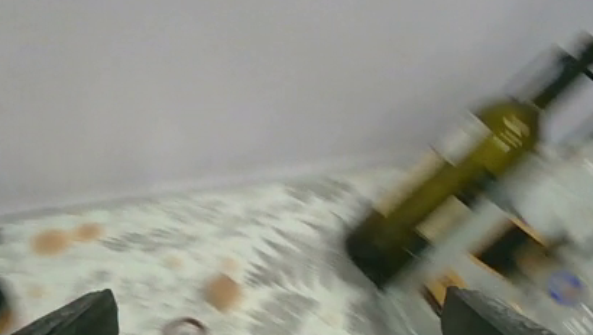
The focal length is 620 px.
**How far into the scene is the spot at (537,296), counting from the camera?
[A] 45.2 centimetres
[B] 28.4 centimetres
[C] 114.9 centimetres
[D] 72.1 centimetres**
A

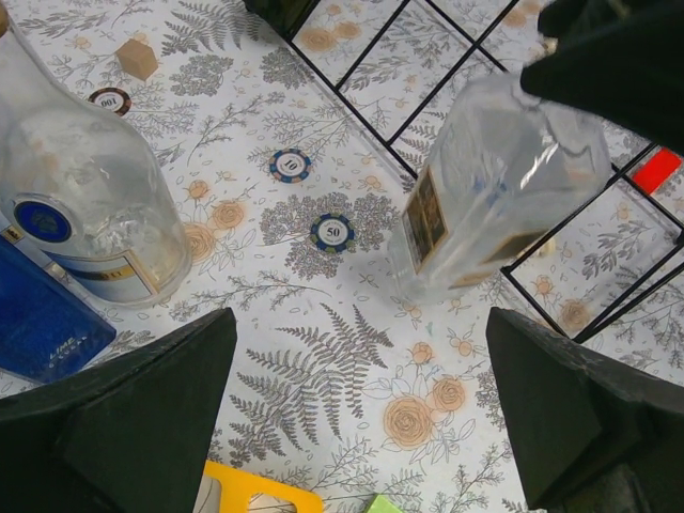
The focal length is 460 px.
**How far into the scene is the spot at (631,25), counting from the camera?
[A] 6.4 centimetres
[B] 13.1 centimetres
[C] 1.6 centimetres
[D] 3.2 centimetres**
B

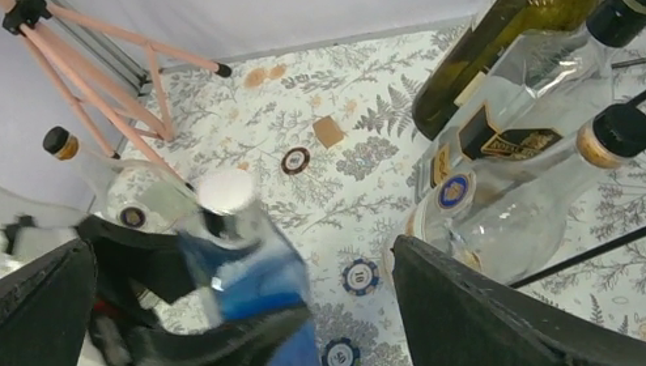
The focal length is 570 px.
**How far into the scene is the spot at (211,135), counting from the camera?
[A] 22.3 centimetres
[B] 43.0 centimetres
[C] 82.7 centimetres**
C

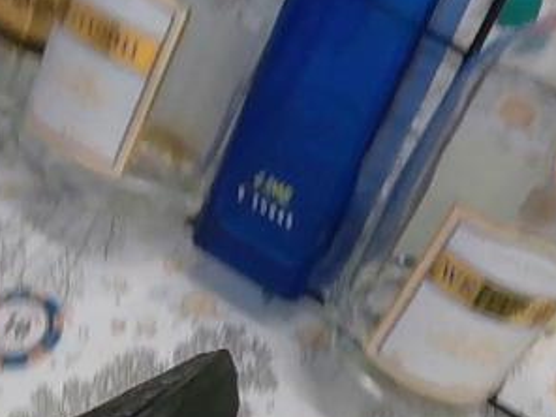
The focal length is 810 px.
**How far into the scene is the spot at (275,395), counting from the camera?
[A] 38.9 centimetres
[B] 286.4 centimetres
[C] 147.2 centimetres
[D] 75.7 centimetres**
A

